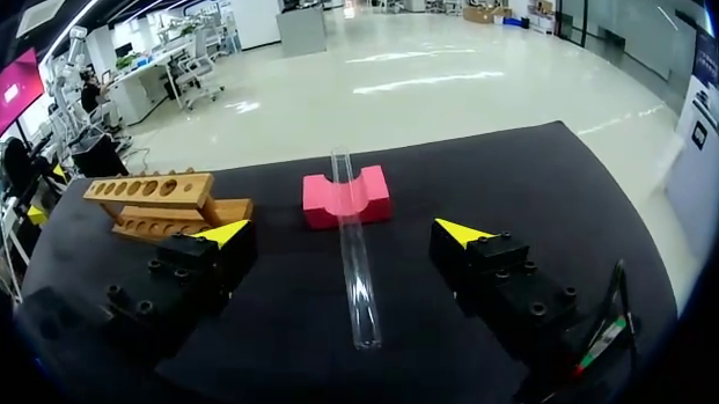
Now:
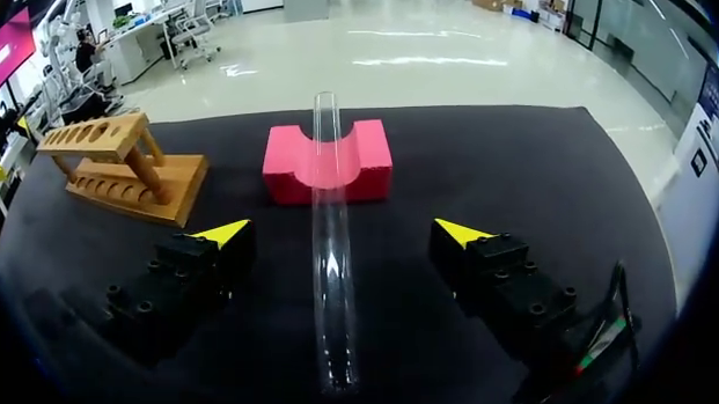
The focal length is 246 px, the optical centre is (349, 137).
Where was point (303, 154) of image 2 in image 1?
[329, 194]
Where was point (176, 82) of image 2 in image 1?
[183, 122]
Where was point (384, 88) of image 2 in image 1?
[386, 115]
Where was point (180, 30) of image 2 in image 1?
[182, 71]
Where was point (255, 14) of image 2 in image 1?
[254, 50]
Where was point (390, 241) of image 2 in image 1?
[394, 247]
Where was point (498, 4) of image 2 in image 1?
[489, 15]
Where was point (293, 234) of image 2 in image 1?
[326, 249]
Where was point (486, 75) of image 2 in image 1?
[483, 90]
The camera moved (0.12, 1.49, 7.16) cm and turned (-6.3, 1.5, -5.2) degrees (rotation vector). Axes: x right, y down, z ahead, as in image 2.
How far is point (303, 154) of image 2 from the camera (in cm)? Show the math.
Same point in image 1: (329, 194)
Lens distortion: small
Corrected for the turn = (329, 194) rotated by (6.3, -1.5, 5.2) degrees = (319, 164)
Shift in x = 319 − 303 = 16 px
Pixels from centre = 319 − 349 = -30 px
Depth = (focal length × move right − pixels from centre × move ahead) / shift = (246 × 0.12 − (-30) × 7.16) / 16 = (29.52 − (-214.8)) / 16 = 244.32 / 16 = 15.3 cm
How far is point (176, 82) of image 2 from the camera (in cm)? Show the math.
Same point in image 1: (183, 122)
Lens distortion: too large to triangulate
Depth by eye ≈ 217.5 cm
